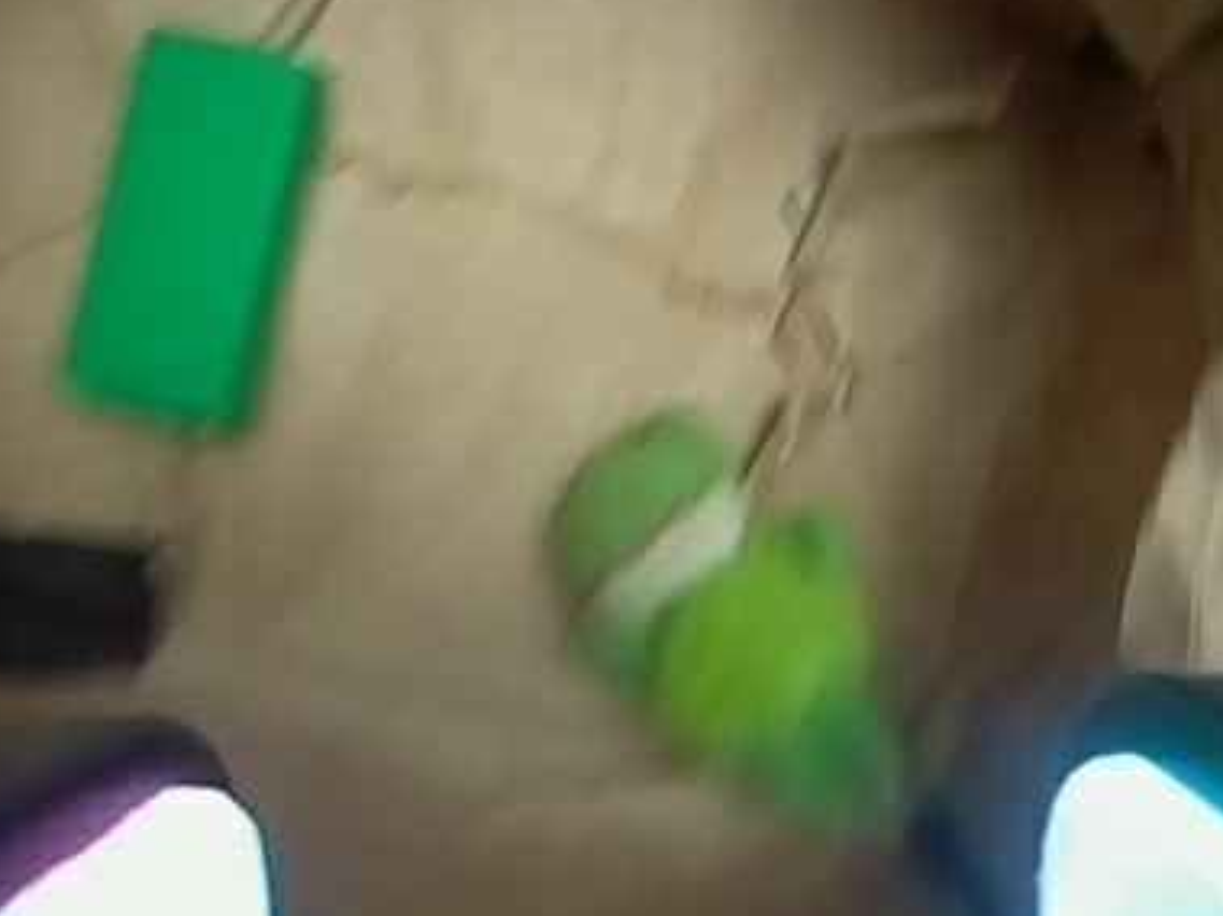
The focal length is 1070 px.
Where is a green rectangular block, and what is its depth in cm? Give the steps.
Pixel: (214, 149)
Opposite edges: (148, 414), (241, 45)
Span in pixels = sqrt((241 - 148)^2 + (414 - 45)^2) = 381 px
Actual span: about 6.4 cm
Distance from the camera = focal length * actual span / span in pixels = 1070 * 6.4 / 381 = 18.0 cm
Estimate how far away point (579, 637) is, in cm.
20.1
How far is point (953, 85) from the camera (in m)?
0.211
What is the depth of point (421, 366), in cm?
20.1
